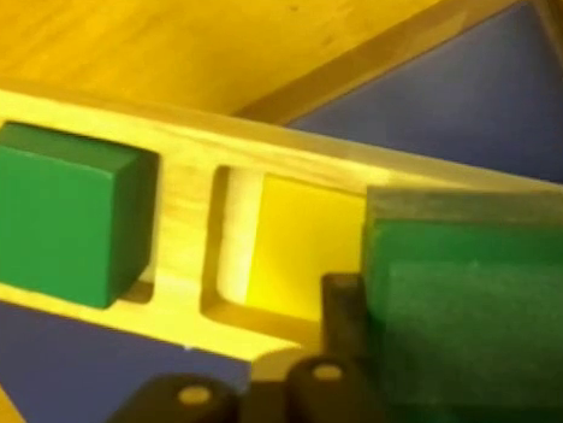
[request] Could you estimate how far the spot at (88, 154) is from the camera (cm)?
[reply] About 18.9 centimetres.
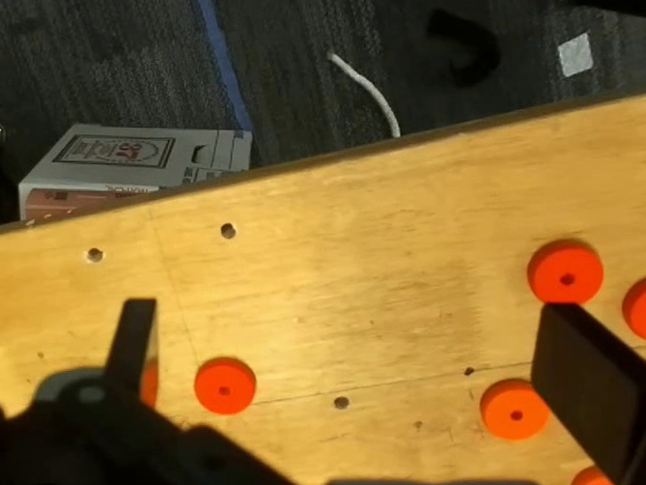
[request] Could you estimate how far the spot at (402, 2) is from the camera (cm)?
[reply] About 119.1 centimetres.
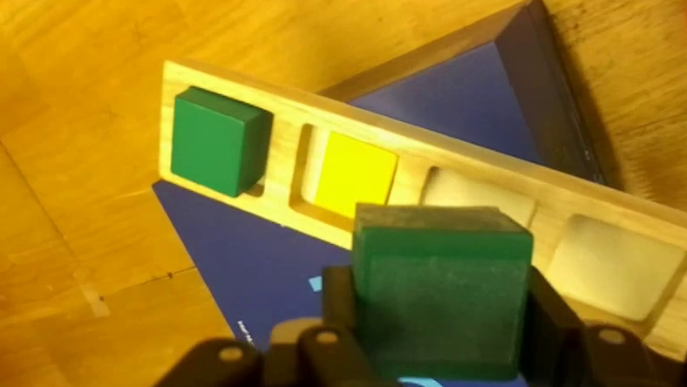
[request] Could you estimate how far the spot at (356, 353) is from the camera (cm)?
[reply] About 11.9 centimetres.
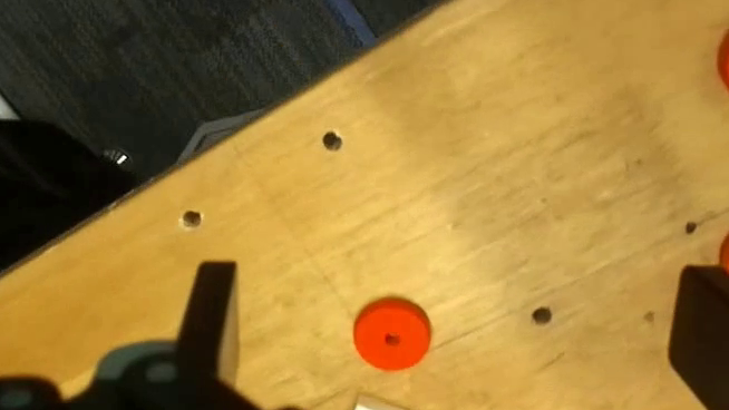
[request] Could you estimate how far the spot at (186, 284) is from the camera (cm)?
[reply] About 40.8 centimetres.
